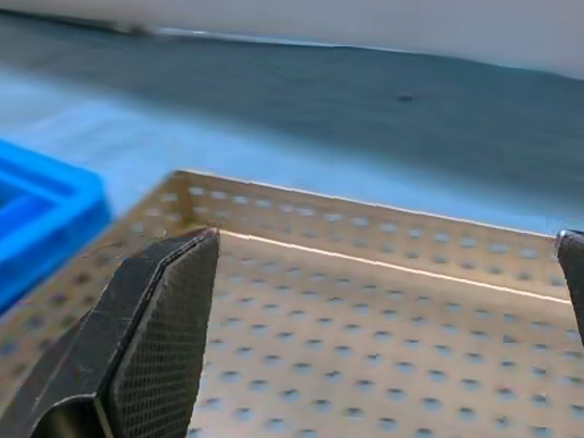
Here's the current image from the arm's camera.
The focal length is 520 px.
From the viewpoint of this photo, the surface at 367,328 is 252 millimeters away.
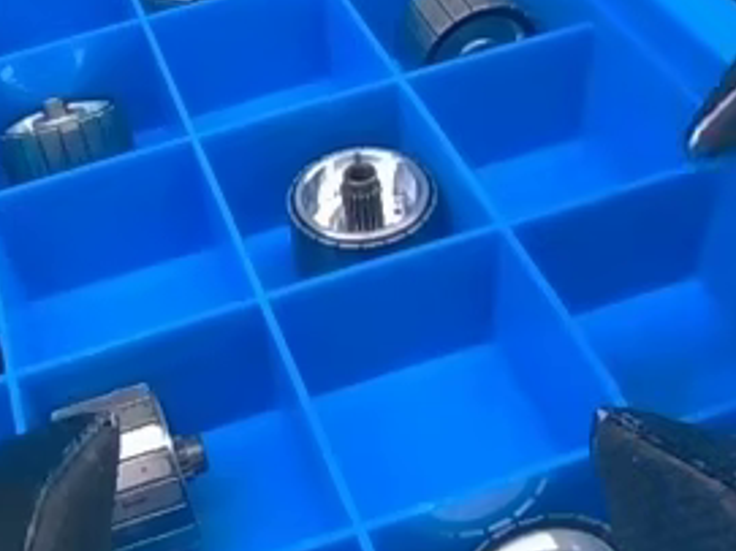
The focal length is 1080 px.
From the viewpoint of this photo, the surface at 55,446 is 85 millimeters away.
